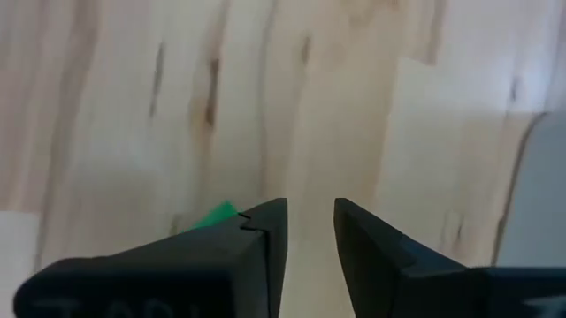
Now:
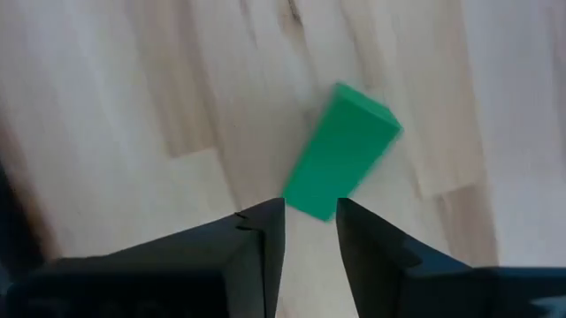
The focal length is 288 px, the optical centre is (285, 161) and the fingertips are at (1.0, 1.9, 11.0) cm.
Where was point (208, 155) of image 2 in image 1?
[27, 219]
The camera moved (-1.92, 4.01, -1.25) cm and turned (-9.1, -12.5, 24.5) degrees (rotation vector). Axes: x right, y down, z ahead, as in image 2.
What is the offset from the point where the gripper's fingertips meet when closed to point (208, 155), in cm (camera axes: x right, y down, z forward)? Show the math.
Same point in image 1: (27, 219)
Lens distortion: small
Corrected for the turn = (27, 219) rotated by (9.1, 12.5, -24.5) degrees = (157, 241)
Shift in y = 241 - 155 = 86 px
Pixels from centre = 241 - 161 = 80 px
Depth = (focal length · move down - pixels from centre · move ahead) / shift = (288 · 4.01 - 80 · (-1.25)) / 86 = (1154.88 - (-100)) / 86 = 1254.88 / 86 = 14.6 cm
Right of the camera = (x - centre x) · depth / focal length = (208 - 285) · 14.6 / 288 = -3.9 cm
Down from the camera = (y - centre y) · depth / focal length = (155 - 161) · 14.6 / 288 = -0.3 cm
From the fingertips = (right, down, depth) - fingertips = (-3.9, -0.3, 14.6) - (1.0, 1.9, 11.0) = (-4.9, -2.2, 3.6) cm
Between the fingers? no
